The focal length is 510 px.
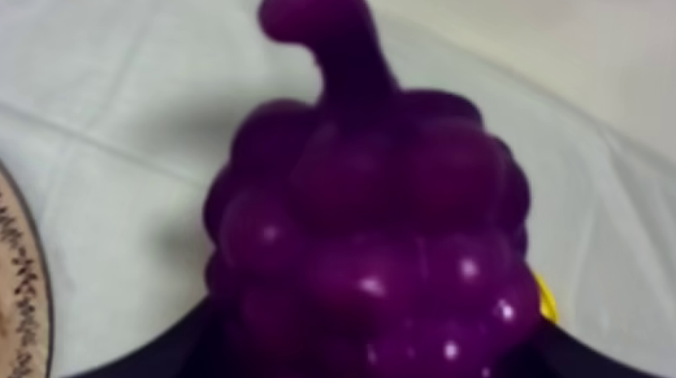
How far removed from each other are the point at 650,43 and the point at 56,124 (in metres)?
0.48

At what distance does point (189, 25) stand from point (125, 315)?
0.23 meters

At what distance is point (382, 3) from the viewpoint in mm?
413

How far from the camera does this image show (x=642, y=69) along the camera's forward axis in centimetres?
37.1

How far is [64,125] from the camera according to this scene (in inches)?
14.02

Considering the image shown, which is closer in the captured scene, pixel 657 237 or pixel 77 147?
pixel 77 147

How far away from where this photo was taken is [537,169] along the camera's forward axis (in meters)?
0.43

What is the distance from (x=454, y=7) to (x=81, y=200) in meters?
0.34

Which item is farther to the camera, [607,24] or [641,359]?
[641,359]

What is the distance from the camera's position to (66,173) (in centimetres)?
35.3

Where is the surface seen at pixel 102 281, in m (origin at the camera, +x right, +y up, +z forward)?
(-0.179, -0.070, 0.348)

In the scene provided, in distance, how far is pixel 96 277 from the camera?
13.69 inches

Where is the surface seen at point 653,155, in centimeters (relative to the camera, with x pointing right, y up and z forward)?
(33.1, 3.4, 45.8)

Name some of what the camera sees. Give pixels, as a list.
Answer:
- yellow basket (545,299)

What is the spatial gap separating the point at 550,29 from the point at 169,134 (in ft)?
1.04

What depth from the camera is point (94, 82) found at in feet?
1.20

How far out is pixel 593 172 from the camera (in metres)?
0.44

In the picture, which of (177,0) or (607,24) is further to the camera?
(177,0)
